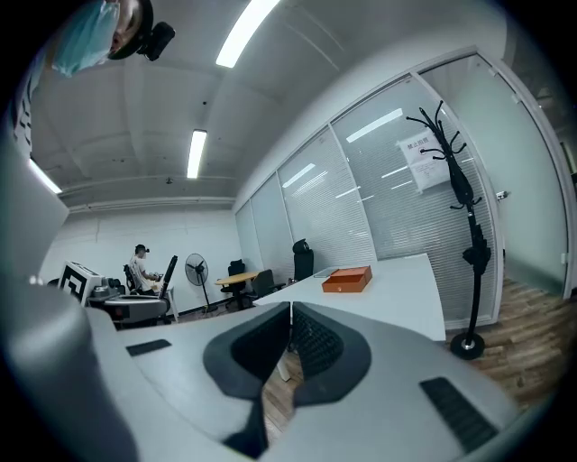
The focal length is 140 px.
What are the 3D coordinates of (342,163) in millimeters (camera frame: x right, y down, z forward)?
(571, -763, 1345)

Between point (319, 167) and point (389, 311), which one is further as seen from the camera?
point (319, 167)

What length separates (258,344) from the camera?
64mm

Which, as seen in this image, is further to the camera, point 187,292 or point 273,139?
point 187,292

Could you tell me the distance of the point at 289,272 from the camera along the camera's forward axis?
2.170 meters

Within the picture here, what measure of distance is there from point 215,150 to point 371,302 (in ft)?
12.670

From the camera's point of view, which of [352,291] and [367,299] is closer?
[367,299]

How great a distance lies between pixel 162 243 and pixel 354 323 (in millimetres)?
4196

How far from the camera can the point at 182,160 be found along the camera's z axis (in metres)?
2.610

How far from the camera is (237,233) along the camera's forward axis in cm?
379.4

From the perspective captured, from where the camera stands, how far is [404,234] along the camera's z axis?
3.235 ft

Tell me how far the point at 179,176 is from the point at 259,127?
2.130 m

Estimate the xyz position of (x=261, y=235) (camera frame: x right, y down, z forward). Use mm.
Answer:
(-596, 53, 2756)

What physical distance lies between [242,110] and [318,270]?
10.081 feet

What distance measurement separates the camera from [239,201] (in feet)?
11.382

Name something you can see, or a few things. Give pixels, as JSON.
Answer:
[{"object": "person", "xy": [141, 267]}]

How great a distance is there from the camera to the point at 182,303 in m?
2.606

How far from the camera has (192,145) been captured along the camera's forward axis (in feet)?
5.300
